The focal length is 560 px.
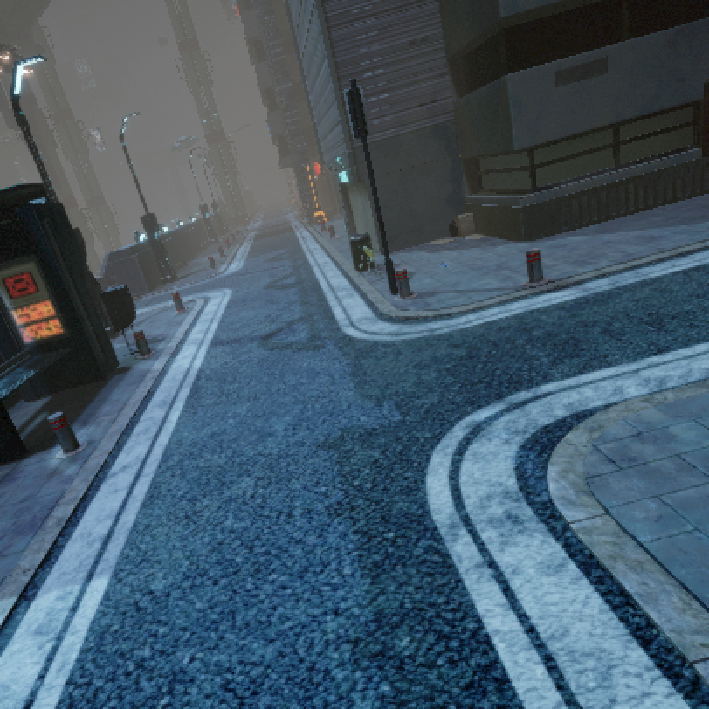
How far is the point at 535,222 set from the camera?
45.0 ft

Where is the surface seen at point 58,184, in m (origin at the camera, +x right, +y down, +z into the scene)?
(-28.71, -16.07, 54.33)

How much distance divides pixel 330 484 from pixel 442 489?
3.56 feet

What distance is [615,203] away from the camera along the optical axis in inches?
546

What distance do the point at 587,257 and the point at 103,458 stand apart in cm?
913

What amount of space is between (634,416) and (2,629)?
5650mm

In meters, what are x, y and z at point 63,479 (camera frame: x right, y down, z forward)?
(-3.72, 1.61, 6.73)

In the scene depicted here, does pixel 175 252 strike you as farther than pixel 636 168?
Yes

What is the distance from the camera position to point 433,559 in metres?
3.86

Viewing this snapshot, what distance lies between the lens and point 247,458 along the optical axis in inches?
241

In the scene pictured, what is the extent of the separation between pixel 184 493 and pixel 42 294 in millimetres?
6942

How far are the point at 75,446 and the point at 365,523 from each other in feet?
16.4

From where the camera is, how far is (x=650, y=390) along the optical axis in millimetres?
5666

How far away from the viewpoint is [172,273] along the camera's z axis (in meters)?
25.6

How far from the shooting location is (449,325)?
916 centimetres

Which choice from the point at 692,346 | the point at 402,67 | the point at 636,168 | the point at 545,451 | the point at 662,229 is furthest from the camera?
the point at 402,67

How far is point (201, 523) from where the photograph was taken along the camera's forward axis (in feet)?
16.4

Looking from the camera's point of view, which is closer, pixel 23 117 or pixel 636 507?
pixel 636 507

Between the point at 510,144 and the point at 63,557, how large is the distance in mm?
12426

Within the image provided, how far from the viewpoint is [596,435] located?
4.97 m

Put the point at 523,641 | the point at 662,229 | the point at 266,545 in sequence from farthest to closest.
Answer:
the point at 662,229
the point at 266,545
the point at 523,641

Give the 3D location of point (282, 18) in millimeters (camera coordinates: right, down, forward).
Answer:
(-5043, -21963, 39999)
